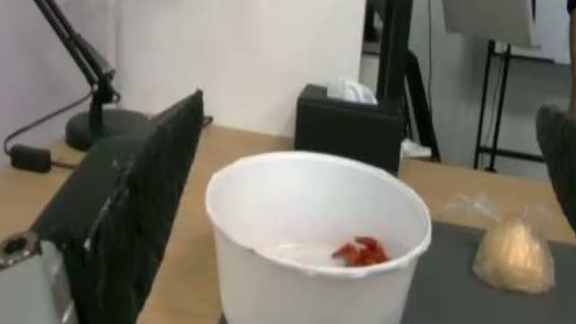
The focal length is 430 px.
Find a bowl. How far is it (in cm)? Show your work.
Location: (309, 314)
Endpoints: (217, 263), (416, 263)
Apparent span = 416 - 217 = 199 px
True span ≈ 18.7 cm
Distance from the camera = focal length * true span / apparent span = 430 * 18.7 / 199 = 40.4 cm
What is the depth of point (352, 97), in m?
0.846
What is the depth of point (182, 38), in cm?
94.1
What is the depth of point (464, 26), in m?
2.022
